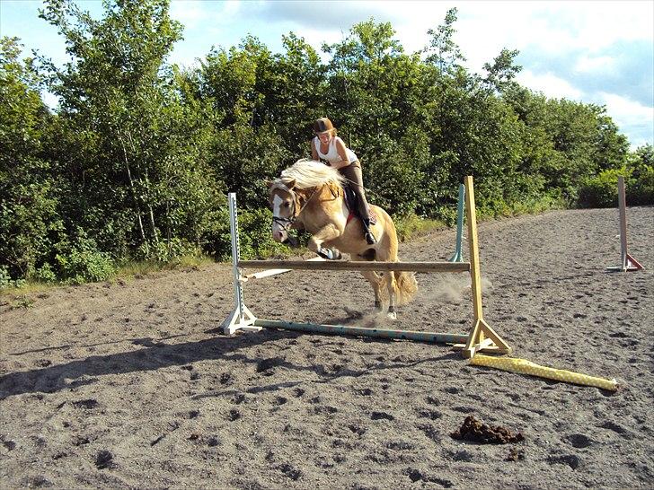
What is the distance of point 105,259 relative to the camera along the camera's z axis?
10406mm

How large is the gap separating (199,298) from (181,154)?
3.58m

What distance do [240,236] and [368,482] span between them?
386 inches

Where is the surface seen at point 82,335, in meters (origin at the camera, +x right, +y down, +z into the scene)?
(-2.98, 1.10, 7.01)

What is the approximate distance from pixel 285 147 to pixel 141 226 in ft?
15.7

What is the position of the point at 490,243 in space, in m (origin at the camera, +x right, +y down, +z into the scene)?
(4.12, -0.03, 14.56)

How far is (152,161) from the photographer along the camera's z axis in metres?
11.0

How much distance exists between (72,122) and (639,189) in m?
26.9

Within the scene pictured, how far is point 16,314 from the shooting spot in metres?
8.23

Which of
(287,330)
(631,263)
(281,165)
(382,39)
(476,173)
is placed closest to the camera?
(287,330)

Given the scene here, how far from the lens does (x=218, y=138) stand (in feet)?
43.8

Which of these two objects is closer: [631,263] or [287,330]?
[287,330]

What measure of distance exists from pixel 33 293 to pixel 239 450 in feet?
22.9

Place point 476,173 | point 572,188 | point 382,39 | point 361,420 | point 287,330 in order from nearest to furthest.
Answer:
point 361,420 → point 287,330 → point 382,39 → point 476,173 → point 572,188

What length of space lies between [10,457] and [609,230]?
1611cm

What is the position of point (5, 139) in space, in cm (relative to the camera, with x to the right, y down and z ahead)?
(-531, -175, 954)

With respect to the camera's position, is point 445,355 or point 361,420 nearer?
point 361,420

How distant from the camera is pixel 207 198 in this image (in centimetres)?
1181

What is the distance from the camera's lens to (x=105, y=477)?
3309 mm

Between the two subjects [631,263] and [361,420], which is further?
[631,263]

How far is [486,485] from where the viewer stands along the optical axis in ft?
9.59

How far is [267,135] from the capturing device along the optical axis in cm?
1400

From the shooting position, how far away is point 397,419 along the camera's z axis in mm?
3844
